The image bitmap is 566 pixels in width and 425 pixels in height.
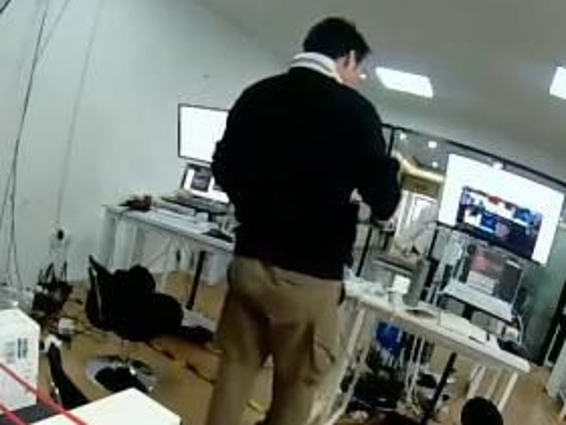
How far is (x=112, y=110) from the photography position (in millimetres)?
3012

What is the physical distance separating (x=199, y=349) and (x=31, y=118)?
1861mm

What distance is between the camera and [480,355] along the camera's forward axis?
1441 mm

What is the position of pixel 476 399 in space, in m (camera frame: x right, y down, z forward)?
(0.683, 0.561, 1.230)

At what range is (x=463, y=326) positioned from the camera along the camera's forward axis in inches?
65.36

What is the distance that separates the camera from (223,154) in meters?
1.307

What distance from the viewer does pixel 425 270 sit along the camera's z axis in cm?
178.5

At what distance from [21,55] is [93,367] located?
1.983m

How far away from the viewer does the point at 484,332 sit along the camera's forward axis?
166.8cm

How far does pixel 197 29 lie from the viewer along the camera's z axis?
12.043 ft

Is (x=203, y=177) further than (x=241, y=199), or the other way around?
(x=203, y=177)

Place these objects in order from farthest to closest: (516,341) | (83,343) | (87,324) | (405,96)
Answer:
(405,96), (87,324), (83,343), (516,341)

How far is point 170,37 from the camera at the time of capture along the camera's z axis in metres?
3.402

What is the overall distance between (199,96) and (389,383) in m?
2.938

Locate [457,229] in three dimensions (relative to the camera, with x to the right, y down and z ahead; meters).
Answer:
(0.862, 0.041, 1.975)

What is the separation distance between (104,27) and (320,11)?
1.739 m

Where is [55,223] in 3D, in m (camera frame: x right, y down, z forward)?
(-1.591, 0.030, 2.719)

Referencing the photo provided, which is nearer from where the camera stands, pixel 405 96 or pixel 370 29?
pixel 370 29

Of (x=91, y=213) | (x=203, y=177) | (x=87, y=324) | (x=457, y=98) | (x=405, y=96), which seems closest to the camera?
(x=87, y=324)

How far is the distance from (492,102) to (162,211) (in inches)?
139.52

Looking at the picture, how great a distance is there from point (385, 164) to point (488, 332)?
102.3 centimetres

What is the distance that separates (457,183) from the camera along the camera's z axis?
1.977 meters
